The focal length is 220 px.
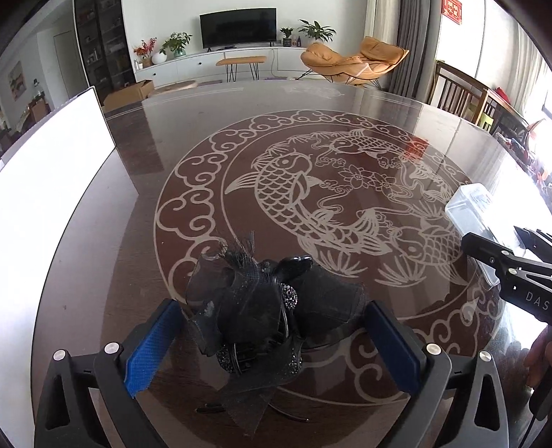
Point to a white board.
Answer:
[44,205]

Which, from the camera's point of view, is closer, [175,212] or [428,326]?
[428,326]

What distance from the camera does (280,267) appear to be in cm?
9.8

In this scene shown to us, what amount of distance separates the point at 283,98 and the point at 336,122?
0.371ft

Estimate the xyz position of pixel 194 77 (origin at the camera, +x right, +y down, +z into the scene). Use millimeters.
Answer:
(-981, -1826, 2118)

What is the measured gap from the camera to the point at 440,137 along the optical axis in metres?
0.277

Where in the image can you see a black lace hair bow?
[261, 308]

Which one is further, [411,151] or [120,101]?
[120,101]

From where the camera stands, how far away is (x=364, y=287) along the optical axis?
0.120 metres

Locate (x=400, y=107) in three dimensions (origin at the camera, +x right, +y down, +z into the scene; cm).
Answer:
(25.3, -24.1, 34.7)

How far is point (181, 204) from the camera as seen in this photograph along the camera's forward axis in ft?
0.528

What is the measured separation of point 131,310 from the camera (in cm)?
10.6

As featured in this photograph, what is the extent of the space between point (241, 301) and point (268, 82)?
44.3 cm

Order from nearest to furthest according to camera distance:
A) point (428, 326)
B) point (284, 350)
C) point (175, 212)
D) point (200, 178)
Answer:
point (284, 350)
point (428, 326)
point (175, 212)
point (200, 178)

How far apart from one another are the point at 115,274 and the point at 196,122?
22.0 cm

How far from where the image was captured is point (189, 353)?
94 millimetres

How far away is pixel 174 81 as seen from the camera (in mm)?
2107

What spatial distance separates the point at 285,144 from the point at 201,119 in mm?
137

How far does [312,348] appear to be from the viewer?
0.323 feet
